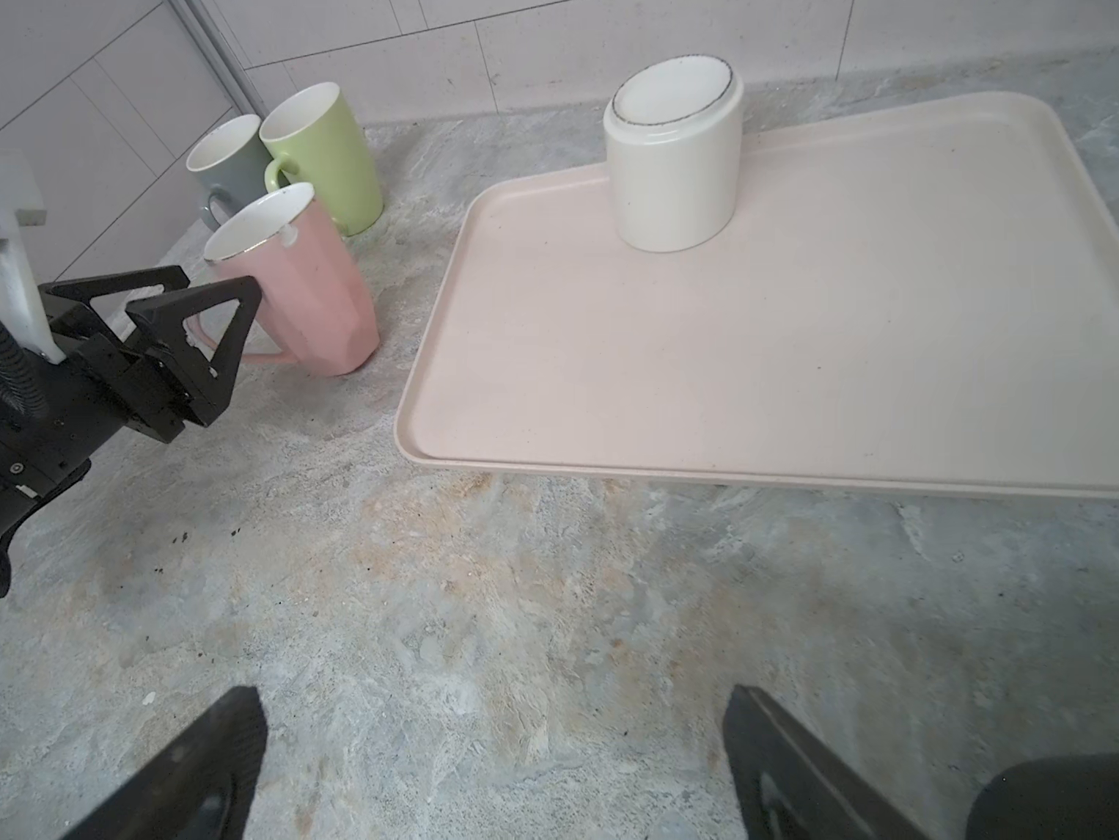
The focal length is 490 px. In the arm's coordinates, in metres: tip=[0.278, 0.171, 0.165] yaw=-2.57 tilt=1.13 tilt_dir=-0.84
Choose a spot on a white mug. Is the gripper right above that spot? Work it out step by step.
White mug: pixel (674, 111)
Going straight down, the gripper lands at: (610, 774)
Offset right in the picture ≈ 0.094 m
Offset up in the picture ≈ 0.320 m
Picture right, in the arm's axes = (cos(yaw), sin(yaw)) = (cos(-2.57), sin(-2.57)) = (-0.841, -0.541)
Picture up, in the arm's axes = (-sin(yaw), cos(yaw)) = (0.541, -0.841)
Move = offset right × picture right + offset up × picture up = 0.094 × (-0.841, -0.541) + 0.320 × (0.541, -0.841) = (0.094, -0.320) m
New position = tip + move = (0.278, 0.171) + (0.094, -0.320) = (0.372, -0.149) m
Distance to move = √(0.094² + (-0.320)²) = 0.334 m
Lined up (within 0.02 m)? 0.334 ≥ 0.02, so no
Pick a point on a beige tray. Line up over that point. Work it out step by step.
Beige tray: pixel (914, 331)
Going straight down, the gripper lands at: (610, 774)
Offset right in the picture ≈ 0.191 m
Offset up in the picture ≈ 0.188 m
Picture right, in the arm's axes = (cos(yaw), sin(yaw)) = (cos(-2.57), sin(-2.57)) = (-0.841, -0.541)
Picture up, in the arm's axes = (-sin(yaw), cos(yaw)) = (0.541, -0.841)
Move = offset right × picture right + offset up × picture up = 0.191 × (-0.841, -0.541) + 0.188 × (0.541, -0.841) = (-0.059, -0.261) m
New position = tip + move = (0.278, 0.171) + (-0.059, -0.261) = (0.219, -0.090) m
Distance to move = √((-0.059)² + (-0.261)²) = 0.268 m
Lined up already (within 0.02 m)? 0.268 ≥ 0.02, so no
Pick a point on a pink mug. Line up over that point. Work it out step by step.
Pink mug: pixel (278, 242)
Going straight down, the gripper lands at: (610, 774)
Offset right in the picture ≈ -0.153 m
Offset up in the picture ≈ 0.250 m
Picture right, in the arm's axes = (cos(yaw), sin(yaw)) = (cos(-2.57), sin(-2.57)) = (-0.841, -0.541)
Picture up, in the arm's axes = (-sin(yaw), cos(yaw)) = (0.541, -0.841)
Move = offset right × picture right + offset up × picture up = -0.153 × (-0.841, -0.541) + 0.250 × (0.541, -0.841) = (0.264, -0.127) m
New position = tip + move = (0.278, 0.171) + (0.264, -0.127) = (0.542, 0.044) m
Distance to move = √(0.264² + (-0.127)²) = 0.293 m
Lined up already (within 0.02 m)? 0.293 ≥ 0.02, so no
